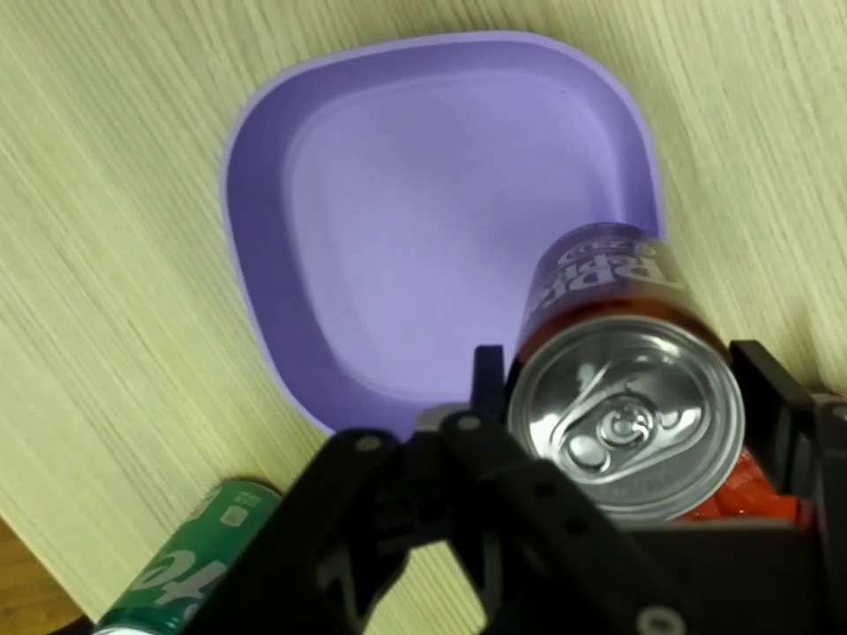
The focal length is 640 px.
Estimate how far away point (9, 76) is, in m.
0.292
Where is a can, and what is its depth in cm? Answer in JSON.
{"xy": [625, 411], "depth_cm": 14.7}
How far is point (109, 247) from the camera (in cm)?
31.9
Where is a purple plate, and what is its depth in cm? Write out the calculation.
Pixel: (429, 151)
Endpoints: (258, 335), (583, 53)
Span in the image = sqrt((583 - 258)^2 + (335 - 53)^2) = 430 px
Real span: about 18.6 cm
Depth = focal length * real span / span in the image = 640 * 18.6 / 430 = 27.7 cm
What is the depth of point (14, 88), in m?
0.293
